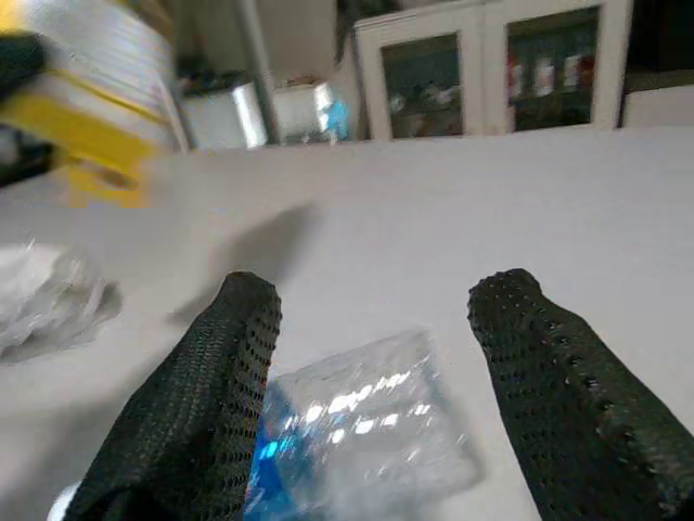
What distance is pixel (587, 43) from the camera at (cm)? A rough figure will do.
about 102 centimeters
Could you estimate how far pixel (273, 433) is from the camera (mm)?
about 198 millimeters
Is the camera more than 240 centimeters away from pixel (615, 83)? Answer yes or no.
no
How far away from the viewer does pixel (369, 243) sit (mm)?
about 352 millimeters
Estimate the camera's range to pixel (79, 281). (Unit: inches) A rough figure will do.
about 13 inches
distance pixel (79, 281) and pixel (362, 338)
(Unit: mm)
about 235 millimeters
